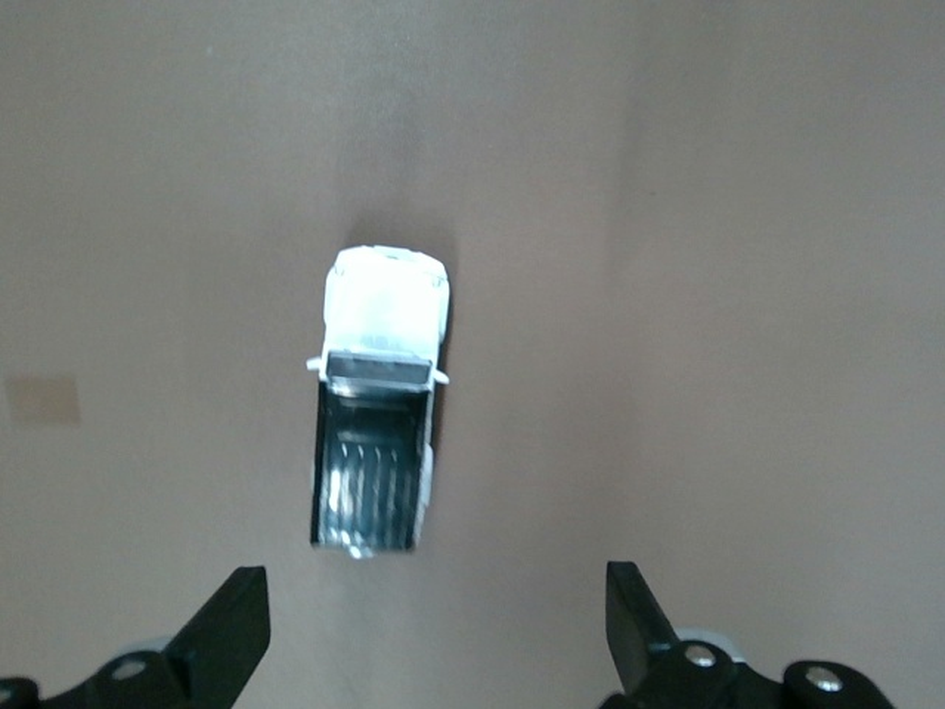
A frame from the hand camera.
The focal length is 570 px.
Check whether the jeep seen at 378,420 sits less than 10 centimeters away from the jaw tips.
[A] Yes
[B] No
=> A
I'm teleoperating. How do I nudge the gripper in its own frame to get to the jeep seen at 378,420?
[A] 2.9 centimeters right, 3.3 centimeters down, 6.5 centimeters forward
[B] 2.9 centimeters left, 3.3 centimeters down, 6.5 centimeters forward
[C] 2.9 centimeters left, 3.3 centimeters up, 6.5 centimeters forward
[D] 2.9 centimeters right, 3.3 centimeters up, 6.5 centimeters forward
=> C
